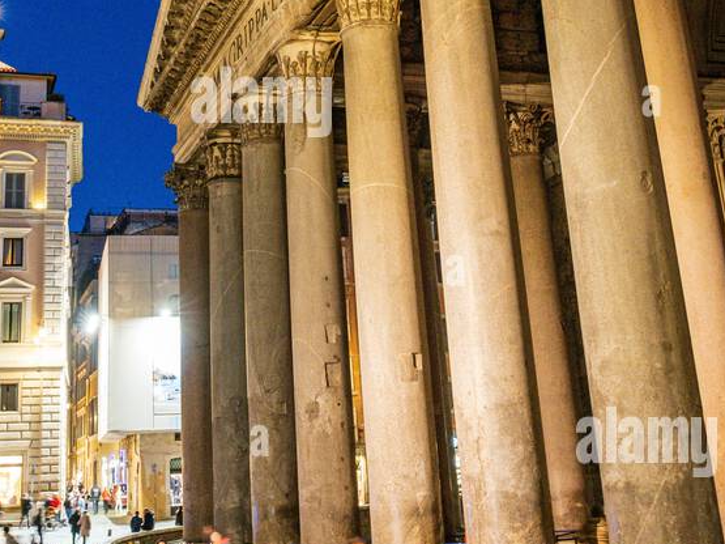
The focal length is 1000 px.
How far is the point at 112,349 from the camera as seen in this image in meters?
44.1

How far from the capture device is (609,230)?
9.05 m

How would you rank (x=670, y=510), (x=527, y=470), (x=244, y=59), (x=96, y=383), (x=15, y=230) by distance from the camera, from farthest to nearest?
(x=96, y=383)
(x=15, y=230)
(x=244, y=59)
(x=527, y=470)
(x=670, y=510)

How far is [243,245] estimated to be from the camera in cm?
1987

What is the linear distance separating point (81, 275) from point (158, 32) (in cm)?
5442

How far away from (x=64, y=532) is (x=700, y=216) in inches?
1179

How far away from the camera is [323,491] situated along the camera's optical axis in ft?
51.7

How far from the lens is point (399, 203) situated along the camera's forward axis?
13.7 meters

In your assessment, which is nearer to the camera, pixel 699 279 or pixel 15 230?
pixel 699 279

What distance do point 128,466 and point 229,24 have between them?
1312 inches

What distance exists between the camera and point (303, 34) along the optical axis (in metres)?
16.4

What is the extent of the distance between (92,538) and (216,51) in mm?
21684

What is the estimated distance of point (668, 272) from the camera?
9034 millimetres

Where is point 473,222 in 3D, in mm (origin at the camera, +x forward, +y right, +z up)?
(11201, 1197, 556)

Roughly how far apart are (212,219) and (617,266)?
1360cm

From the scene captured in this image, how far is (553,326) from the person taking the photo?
17.6 m

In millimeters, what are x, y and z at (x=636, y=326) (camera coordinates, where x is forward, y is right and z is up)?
(8877, 2294, -432)

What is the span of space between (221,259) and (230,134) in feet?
8.70

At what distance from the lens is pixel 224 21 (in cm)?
2028

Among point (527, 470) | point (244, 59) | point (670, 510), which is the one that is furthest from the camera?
point (244, 59)

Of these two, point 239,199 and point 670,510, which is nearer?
point 670,510

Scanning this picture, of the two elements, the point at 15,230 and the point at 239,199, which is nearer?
the point at 239,199

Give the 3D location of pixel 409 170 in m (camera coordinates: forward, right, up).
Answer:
(14.10, 0.64, 1.43)
